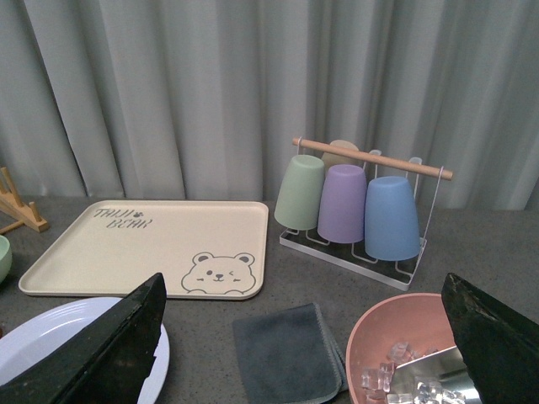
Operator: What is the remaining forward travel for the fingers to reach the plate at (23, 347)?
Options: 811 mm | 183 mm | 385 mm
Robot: 183 mm
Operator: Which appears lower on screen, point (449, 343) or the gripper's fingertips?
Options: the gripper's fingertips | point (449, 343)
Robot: point (449, 343)
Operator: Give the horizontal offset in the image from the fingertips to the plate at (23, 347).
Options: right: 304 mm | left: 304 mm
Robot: left: 304 mm
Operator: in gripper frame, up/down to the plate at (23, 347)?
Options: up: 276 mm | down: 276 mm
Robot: down: 276 mm
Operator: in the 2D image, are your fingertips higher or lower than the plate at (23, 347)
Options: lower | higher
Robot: higher
